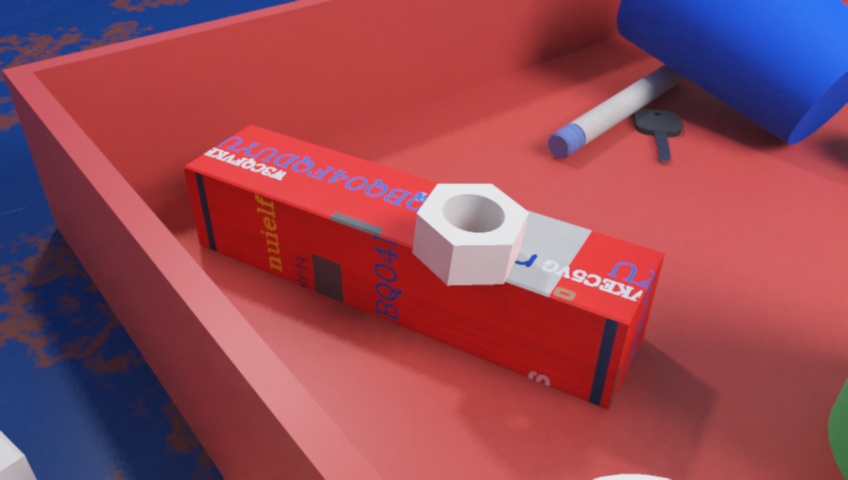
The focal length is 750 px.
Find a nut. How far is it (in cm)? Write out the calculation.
Location: (465, 248)
Opposite edges: (415, 228), (521, 240)
Size in pixels = sqrt((521 - 415)^2 + (240 - 228)^2) = 107 px
Real size: about 3.4 cm
Distance = focal length * real size / size in pixels = 750 * 3.4 / 107 = 23.8 cm
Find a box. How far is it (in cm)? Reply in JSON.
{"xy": [371, 266], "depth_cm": 27.4}
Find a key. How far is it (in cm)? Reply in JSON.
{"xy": [659, 129], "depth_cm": 40.5}
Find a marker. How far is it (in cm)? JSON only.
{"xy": [612, 112], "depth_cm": 39.9}
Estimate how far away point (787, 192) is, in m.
0.363
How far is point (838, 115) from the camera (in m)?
0.428
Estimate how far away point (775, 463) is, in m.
0.237
